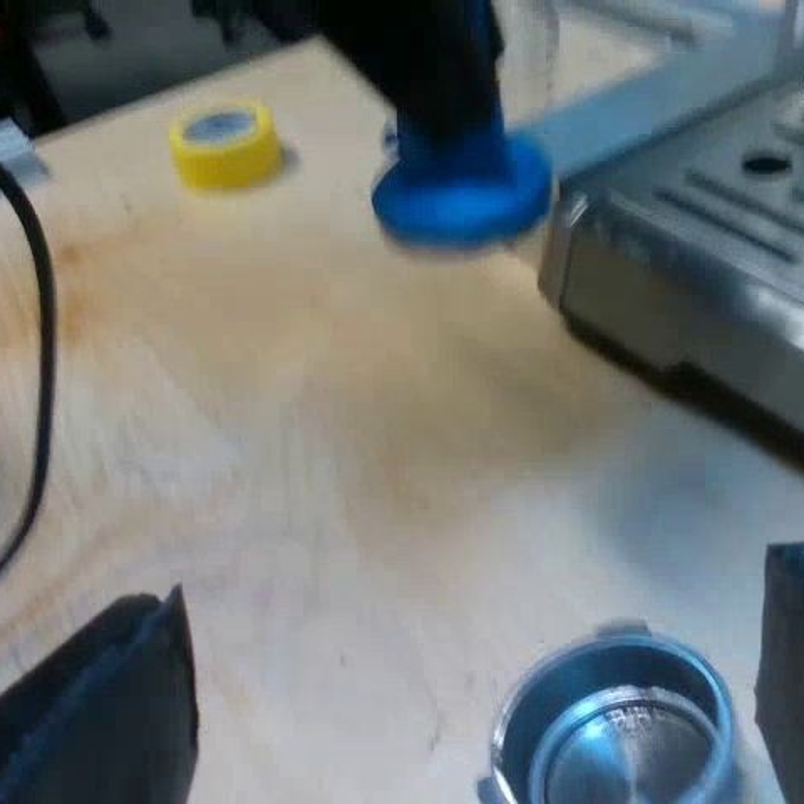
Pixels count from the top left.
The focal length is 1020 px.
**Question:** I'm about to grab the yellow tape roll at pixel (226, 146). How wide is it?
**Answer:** Somewhere near 2.2 in.

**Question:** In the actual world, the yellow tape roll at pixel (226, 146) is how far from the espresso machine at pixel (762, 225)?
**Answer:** 11.5 in or so.

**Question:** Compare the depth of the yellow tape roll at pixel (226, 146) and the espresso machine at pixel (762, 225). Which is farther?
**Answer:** The yellow tape roll is further.

